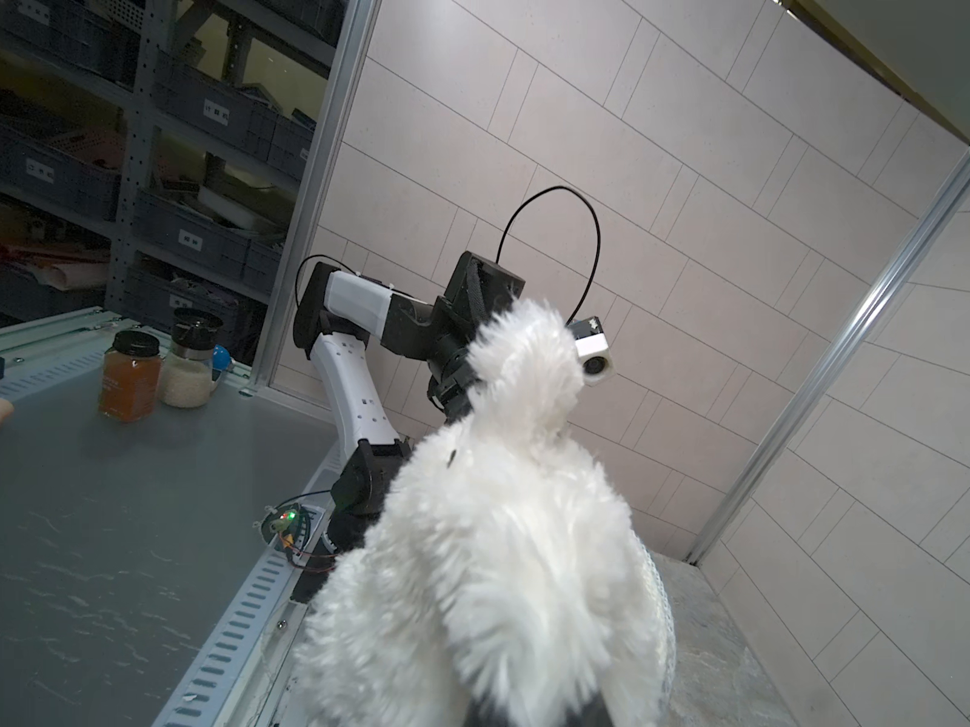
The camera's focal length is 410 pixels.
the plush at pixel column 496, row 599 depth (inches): 2.9
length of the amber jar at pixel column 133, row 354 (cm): 11.3
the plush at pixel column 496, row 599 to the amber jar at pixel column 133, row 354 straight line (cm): 66.8
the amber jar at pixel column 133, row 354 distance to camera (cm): 51.8
